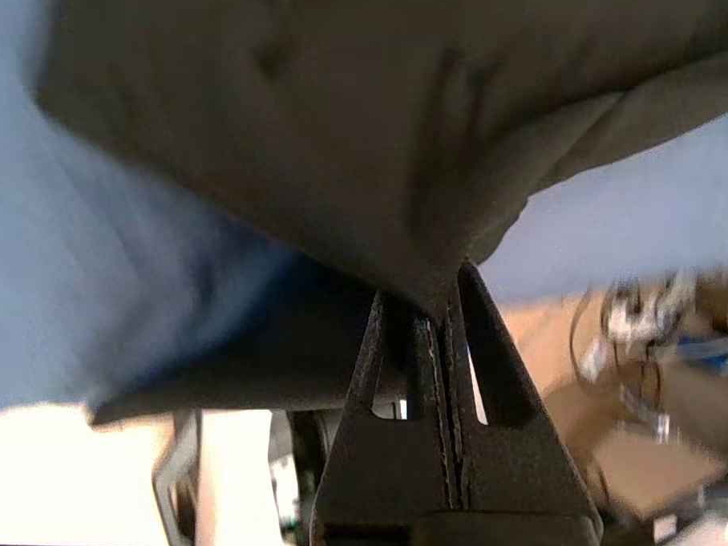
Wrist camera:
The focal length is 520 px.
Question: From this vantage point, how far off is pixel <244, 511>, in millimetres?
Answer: Approximately 661 mm

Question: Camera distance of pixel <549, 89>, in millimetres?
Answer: Approximately 247 mm

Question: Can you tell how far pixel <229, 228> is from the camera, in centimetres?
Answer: Approximately 24.9 cm

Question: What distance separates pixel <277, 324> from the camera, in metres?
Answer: Approximately 0.266 m

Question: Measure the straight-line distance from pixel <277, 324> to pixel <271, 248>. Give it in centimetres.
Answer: Approximately 3.8 cm

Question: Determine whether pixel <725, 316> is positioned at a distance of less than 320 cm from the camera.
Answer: Yes

